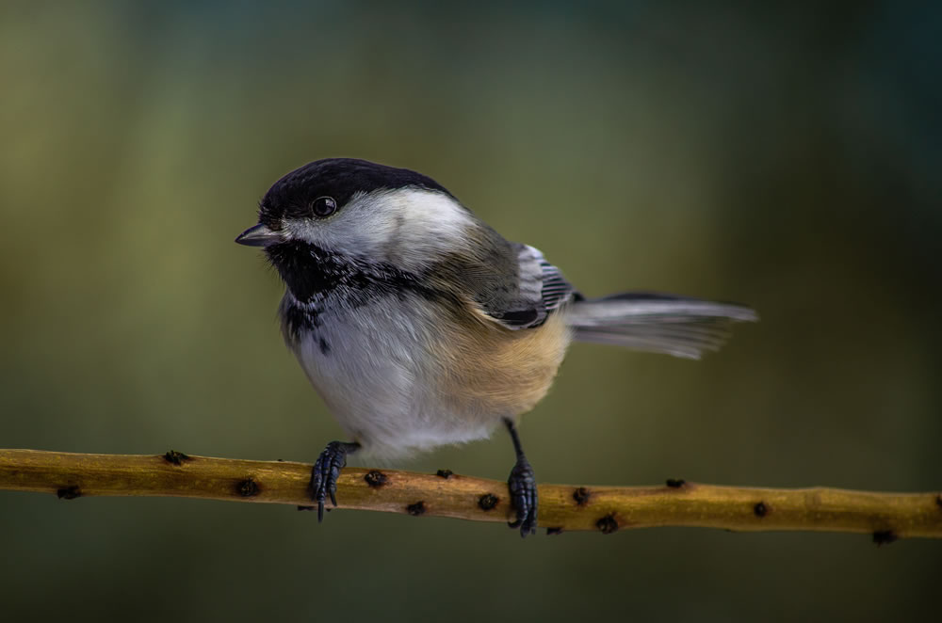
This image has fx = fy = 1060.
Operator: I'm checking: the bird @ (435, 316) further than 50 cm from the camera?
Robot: No
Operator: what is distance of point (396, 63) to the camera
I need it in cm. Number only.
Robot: 30.8
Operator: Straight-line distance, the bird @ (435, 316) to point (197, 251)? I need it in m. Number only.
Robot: 0.111
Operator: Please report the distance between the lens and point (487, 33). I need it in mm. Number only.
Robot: 311
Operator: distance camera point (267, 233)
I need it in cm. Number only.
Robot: 18.7
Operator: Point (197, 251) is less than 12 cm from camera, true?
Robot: No
